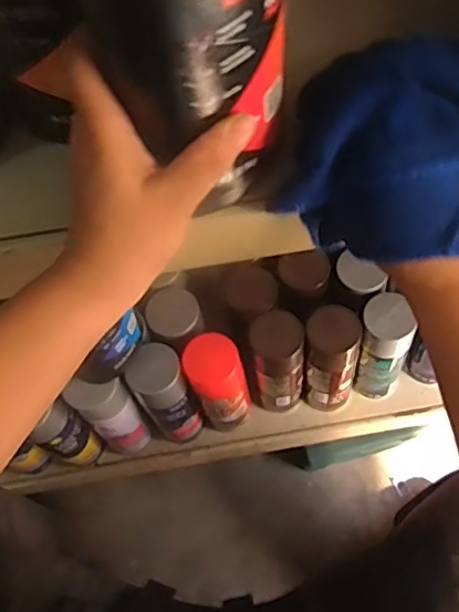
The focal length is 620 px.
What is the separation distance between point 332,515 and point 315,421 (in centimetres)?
18.7

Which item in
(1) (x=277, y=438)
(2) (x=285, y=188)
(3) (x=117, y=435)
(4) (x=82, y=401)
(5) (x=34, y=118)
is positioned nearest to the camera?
(2) (x=285, y=188)

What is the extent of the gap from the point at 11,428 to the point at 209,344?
38.2 cm

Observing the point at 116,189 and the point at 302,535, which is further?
the point at 302,535

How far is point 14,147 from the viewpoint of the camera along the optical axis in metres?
0.408

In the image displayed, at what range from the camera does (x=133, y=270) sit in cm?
31.5

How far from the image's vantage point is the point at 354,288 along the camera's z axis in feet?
2.372

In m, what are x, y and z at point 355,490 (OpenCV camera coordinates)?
(0.197, 0.289, 0.940)

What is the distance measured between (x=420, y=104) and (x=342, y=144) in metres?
0.042

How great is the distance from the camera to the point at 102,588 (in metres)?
0.608

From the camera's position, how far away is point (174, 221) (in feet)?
1.027

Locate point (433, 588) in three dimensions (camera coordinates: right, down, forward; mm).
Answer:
(162, 224, 467)

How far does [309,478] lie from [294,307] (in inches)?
13.76

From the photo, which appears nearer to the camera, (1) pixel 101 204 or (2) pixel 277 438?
(1) pixel 101 204

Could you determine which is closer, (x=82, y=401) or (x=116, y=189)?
(x=116, y=189)

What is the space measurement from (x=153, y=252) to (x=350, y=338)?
0.420m

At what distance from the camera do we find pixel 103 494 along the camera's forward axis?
91.3 centimetres

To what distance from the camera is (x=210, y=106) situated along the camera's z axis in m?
0.301

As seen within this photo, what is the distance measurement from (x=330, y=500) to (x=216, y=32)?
0.805m

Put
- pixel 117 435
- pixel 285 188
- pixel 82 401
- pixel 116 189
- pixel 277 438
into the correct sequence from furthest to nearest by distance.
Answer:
1. pixel 277 438
2. pixel 117 435
3. pixel 82 401
4. pixel 285 188
5. pixel 116 189

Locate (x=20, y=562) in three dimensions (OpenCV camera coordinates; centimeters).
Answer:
(-19.7, 24.3, 58.6)

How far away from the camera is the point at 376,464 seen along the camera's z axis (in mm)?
954

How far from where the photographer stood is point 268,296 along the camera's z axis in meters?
0.731
